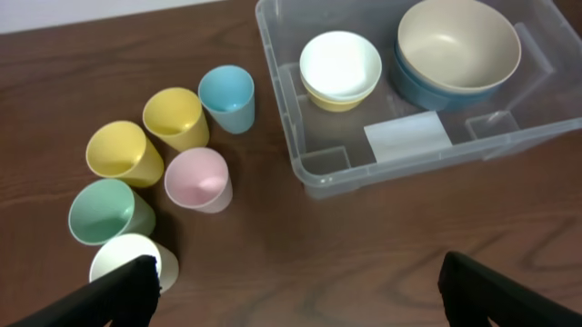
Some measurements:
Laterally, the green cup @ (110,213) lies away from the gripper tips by 252 millimetres to the left.
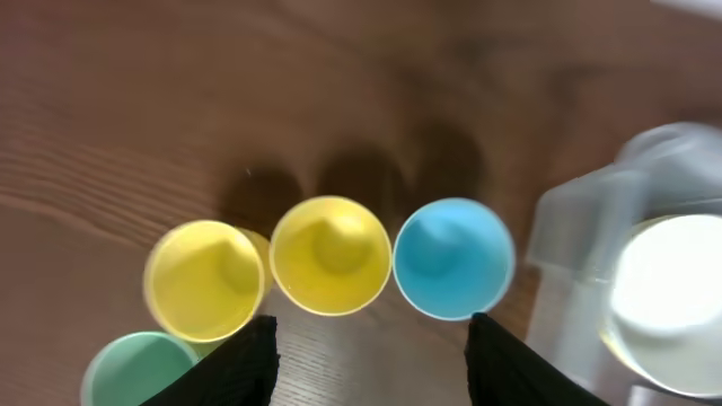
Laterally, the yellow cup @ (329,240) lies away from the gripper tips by 29 millimetres to the left.
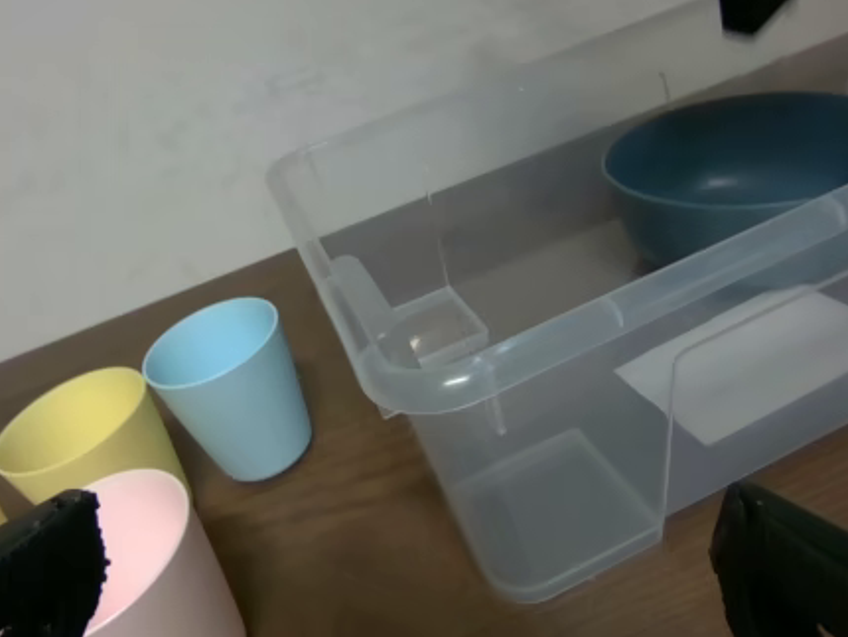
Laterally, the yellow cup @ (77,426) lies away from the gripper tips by 172 millimetres to the left.
